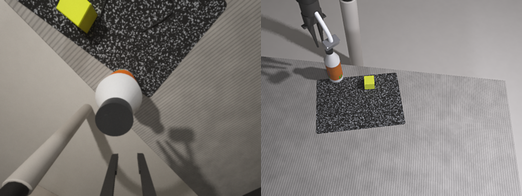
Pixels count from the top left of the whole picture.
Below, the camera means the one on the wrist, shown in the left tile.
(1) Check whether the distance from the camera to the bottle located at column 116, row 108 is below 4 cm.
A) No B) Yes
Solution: A)
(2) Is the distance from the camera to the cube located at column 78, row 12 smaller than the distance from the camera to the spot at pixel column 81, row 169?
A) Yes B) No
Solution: A)
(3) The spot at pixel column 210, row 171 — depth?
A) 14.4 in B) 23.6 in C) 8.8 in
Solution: A)
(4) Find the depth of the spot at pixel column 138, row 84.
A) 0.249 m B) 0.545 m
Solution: A)
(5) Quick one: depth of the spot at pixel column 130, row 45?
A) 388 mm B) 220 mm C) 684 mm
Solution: B)
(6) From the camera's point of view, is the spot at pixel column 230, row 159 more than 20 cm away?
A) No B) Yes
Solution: B)
